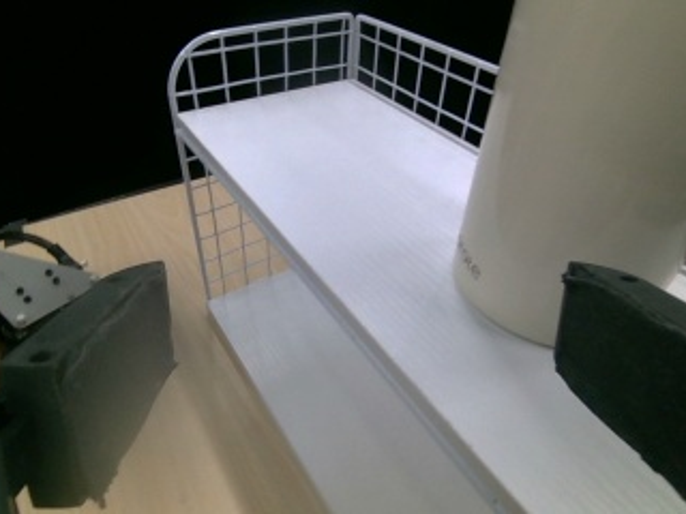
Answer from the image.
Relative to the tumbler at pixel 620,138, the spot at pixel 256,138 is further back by seventeen centimetres.
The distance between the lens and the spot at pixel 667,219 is fourteen centimetres.
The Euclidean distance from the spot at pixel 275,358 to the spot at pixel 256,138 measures nineteen centimetres.
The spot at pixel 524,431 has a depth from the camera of fifteen centimetres.
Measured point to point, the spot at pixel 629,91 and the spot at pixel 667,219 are four centimetres apart.
